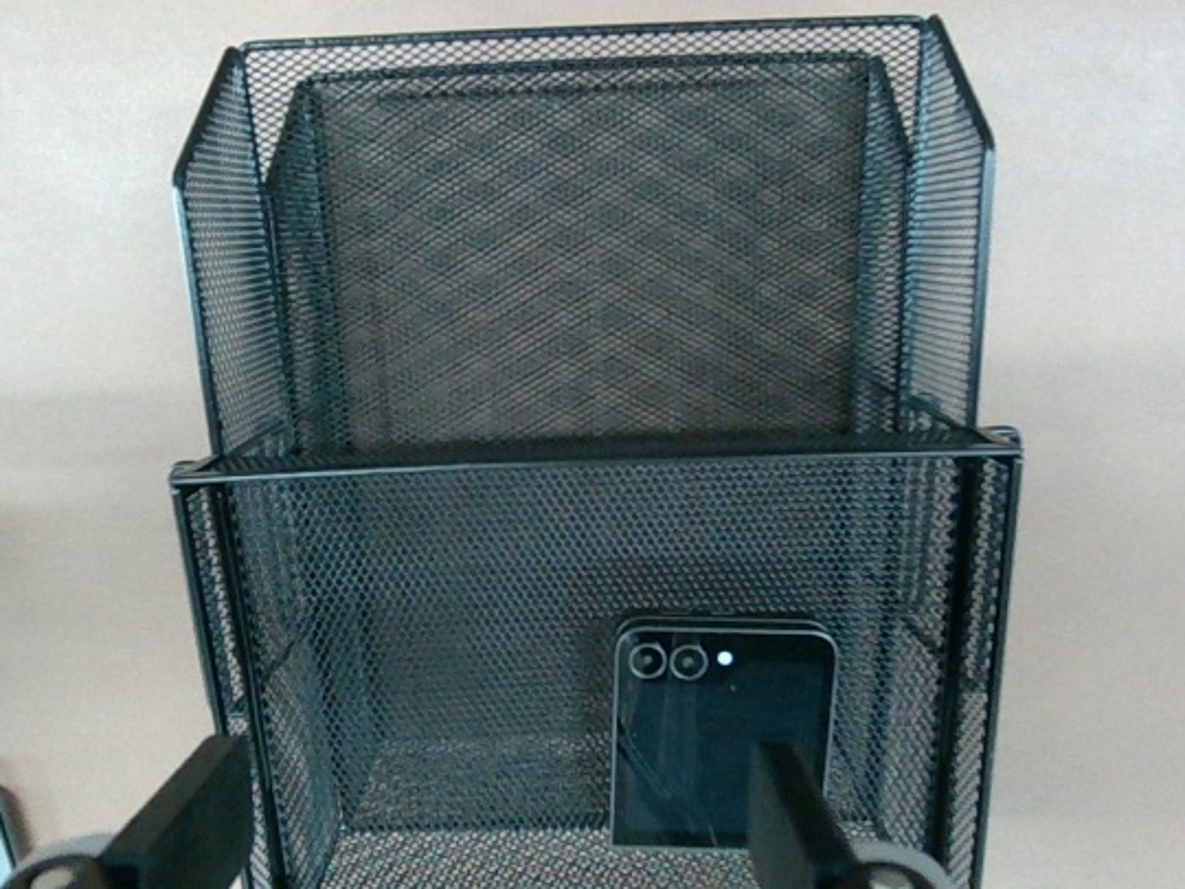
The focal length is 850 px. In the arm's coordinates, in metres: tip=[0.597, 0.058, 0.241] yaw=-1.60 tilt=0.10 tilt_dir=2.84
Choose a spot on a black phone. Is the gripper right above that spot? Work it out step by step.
Black phone: pixel (707, 685)
Going straight down, the gripper lands at: (550, 469)
Offset right in the image ~ 0.054 m
Offset up in the image ~ -0.038 m
Image right, in the arm's axes = (cos(yaw), sin(yaw)) = (cos(-1.60), sin(-1.60)) = (-0.029, -1.000)
Image up, in the arm's axes = (-sin(yaw), cos(yaw)) = (1.000, -0.029)
Move = offset right * image right + offset up * image up = 0.054 * (-0.029, -1.000) + (-0.038) * (1.000, -0.029) = (-0.040, -0.053) m
Target = tip + move = (0.597, 0.058) + (-0.040, -0.053) = (0.557, 0.005) m
Length of the move = sqrt((-0.040)**2 + (-0.053)**2) = 0.066 m
Lined up (within 0.02 m)? 0.066 >= 0.02, so no
